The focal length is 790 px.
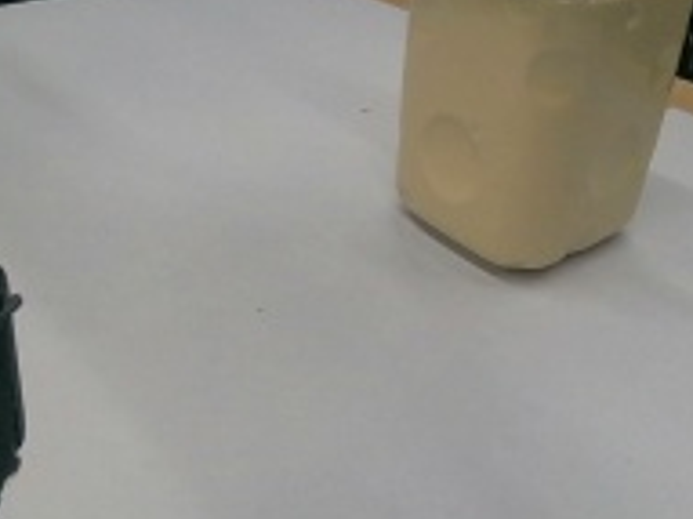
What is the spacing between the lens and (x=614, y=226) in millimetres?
323

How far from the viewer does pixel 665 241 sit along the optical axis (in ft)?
1.110

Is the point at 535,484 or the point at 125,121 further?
the point at 125,121

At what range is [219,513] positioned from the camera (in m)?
0.214

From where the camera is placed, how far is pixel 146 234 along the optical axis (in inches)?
12.85

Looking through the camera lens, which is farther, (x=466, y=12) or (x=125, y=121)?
(x=125, y=121)

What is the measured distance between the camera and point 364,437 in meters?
0.239

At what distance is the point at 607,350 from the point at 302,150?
0.602 ft

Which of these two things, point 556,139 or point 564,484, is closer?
point 564,484

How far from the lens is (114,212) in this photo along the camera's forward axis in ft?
1.108

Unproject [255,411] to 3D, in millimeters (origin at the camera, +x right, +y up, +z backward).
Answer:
(-28, -47, -246)

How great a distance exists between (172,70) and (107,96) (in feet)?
0.163

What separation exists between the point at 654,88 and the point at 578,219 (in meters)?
0.054

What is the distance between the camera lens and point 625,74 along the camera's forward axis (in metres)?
0.271

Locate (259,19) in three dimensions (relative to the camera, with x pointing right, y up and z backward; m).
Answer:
(-0.062, 0.169, -0.552)

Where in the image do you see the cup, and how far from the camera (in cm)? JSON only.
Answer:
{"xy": [535, 107], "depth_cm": 26.5}

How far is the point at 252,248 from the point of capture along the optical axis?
0.320 metres

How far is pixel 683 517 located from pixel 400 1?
498 millimetres
